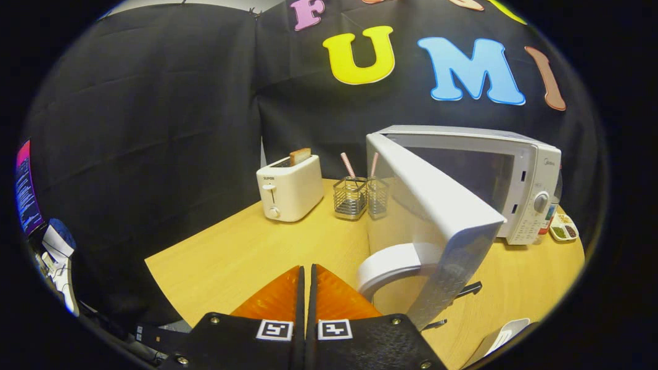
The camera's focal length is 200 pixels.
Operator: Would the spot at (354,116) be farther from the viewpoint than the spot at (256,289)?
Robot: yes
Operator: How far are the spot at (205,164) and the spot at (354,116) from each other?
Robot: 67.2 cm
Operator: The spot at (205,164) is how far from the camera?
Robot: 75.4 cm
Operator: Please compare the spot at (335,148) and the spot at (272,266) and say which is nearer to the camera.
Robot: the spot at (272,266)
